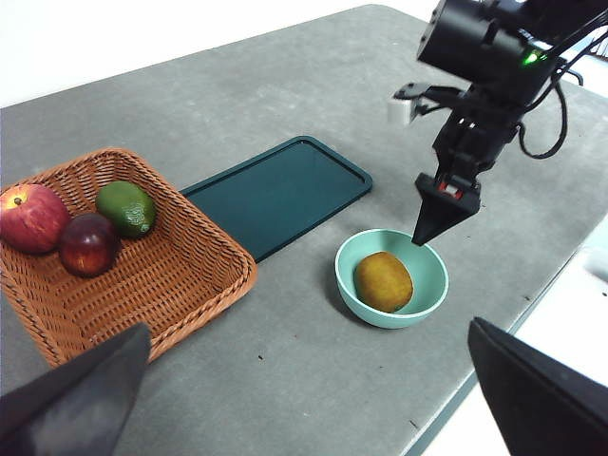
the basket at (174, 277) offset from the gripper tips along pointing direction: 0.33 meters
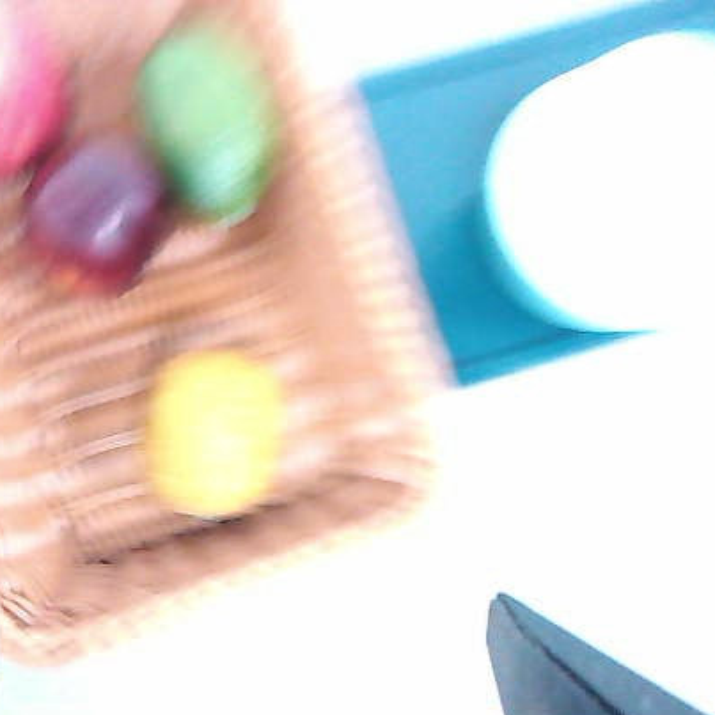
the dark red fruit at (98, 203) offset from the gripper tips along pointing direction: 0.24 meters
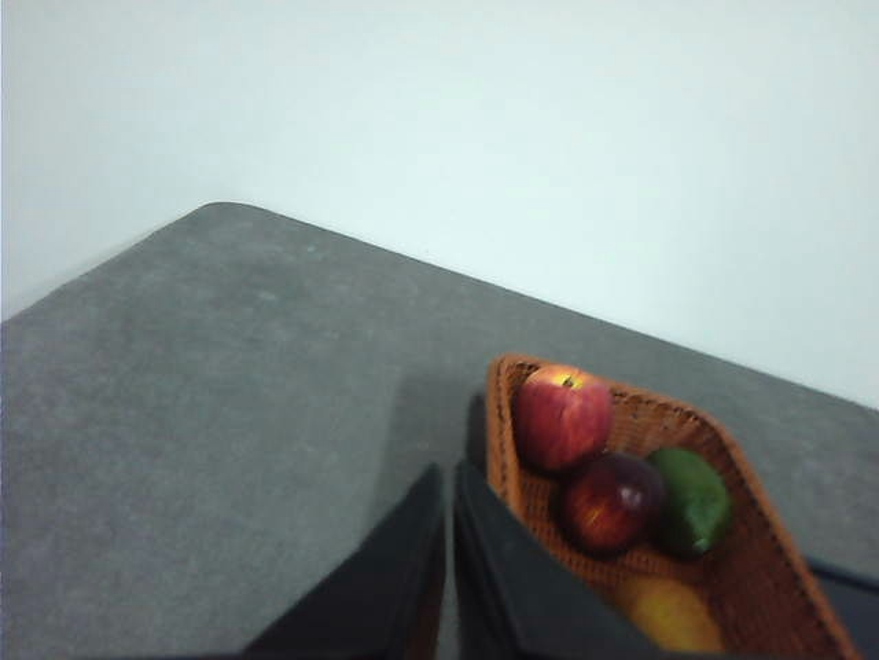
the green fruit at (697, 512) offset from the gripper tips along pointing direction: 0.22 meters
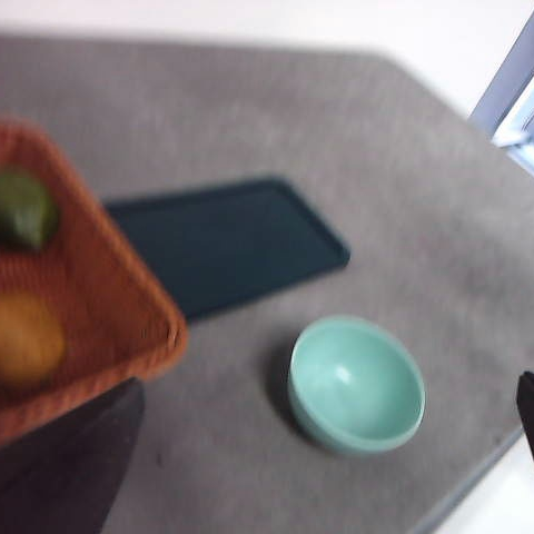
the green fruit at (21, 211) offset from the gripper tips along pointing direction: 0.28 meters
